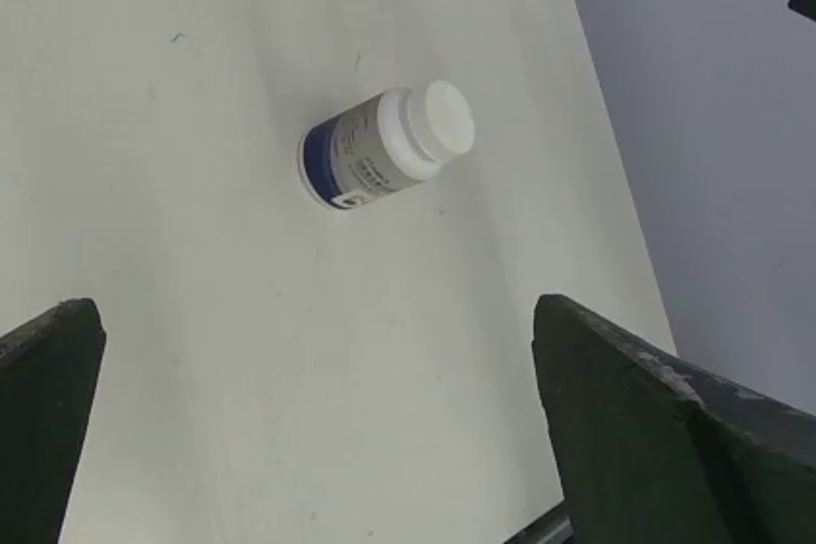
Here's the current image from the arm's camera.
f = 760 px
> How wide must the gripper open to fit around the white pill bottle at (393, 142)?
4.6 cm
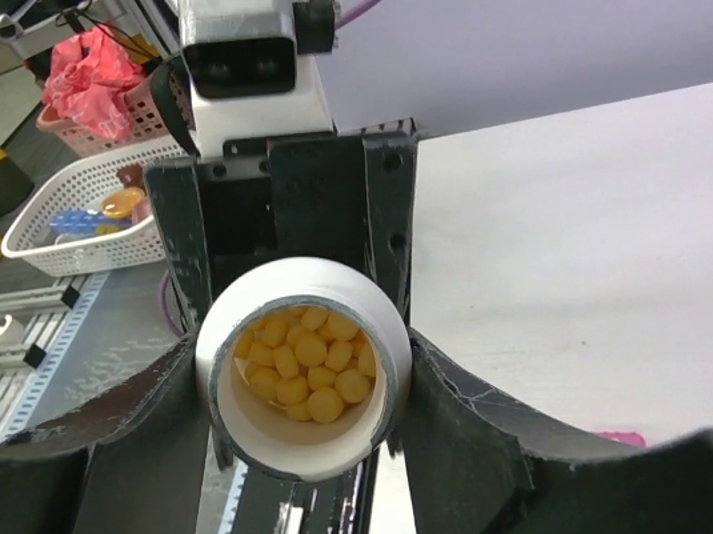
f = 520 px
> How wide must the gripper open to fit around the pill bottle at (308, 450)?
5.0 cm
